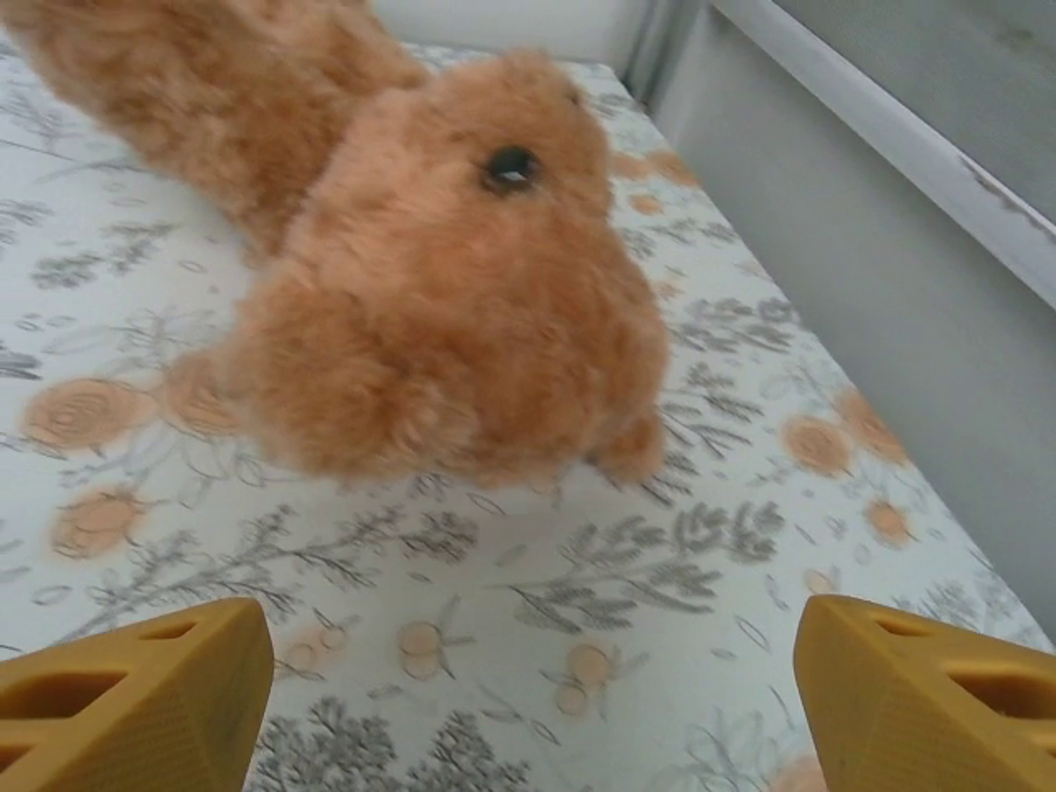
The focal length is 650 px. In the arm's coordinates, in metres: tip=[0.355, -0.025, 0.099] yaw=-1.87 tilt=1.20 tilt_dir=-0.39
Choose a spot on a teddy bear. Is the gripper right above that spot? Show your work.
Teddy bear: pixel (431, 297)
Spot straight below the gripper: (454, 771)
Error right in the picture ≈ -0.022 m
Error up in the picture ≈ 0.078 m
Picture right, in the arm's axes = (cos(yaw), sin(yaw)) = (cos(-1.87), sin(-1.87)) = (-0.295, -0.956)
Picture up, in the arm's axes = (-sin(yaw), cos(yaw)) = (0.956, -0.295)
Move = error right · picture right + error up · picture up = -0.022 · (-0.295, -0.956) + 0.078 · (0.956, -0.295) = (0.081, -0.002) m
Goal = tip + move = (0.355, -0.025) + (0.081, -0.002) = (0.436, -0.027) m
Length of the move = √(0.081² + (-0.002)²) = 0.081 m
Lined up (within 0.02 m)? 0.081 ≥ 0.02, so no
